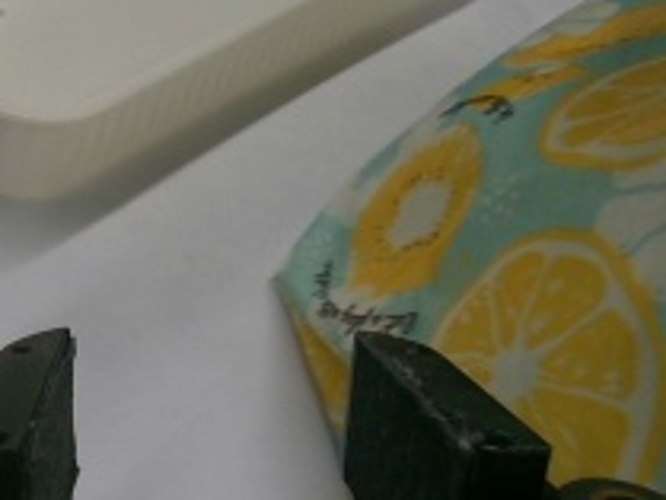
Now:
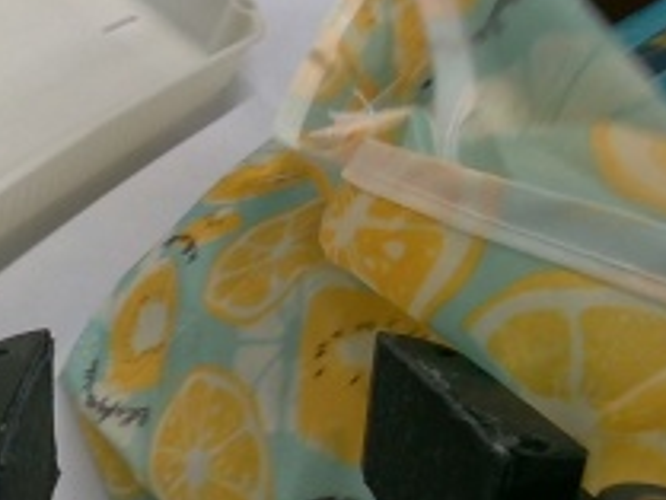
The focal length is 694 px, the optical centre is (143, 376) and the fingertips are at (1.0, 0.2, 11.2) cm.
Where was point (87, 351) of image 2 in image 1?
[317, 252]
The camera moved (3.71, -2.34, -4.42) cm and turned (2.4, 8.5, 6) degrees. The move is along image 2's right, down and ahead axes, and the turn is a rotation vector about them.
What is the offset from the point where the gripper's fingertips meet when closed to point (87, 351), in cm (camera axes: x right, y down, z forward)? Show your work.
Match in image 1: (317, 252)
Lens distortion: small
With the camera's turn undone = (317, 252) rotated by (-2.4, -8.5, -6) degrees = (198, 273)
Shift in x = 198 - 87 = 111 px
Pixels from centre = 198 - 143 = 55 px
Depth = (focal length · move right - pixels from centre · move ahead) / shift = (694 · 3.71 - 55 · (-4.42)) / 111 = (2574.74 - (-243.1)) / 111 = 2817.84 / 111 = 25.4 cm
Right of the camera = (x - centre x) · depth / focal length = (87 - 143) · 25.4 / 694 = -2.0 cm
Down from the camera = (y - centre y) · depth / focal length = (351 - 376) · 25.4 / 694 = -0.9 cm
Offset = (right, down, depth) - fingertips = (-2.0, -0.9, 25.4) - (1.0, 0.2, 11.2) = (-3.0, -1.1, 14.2) cm
Between the fingers? no
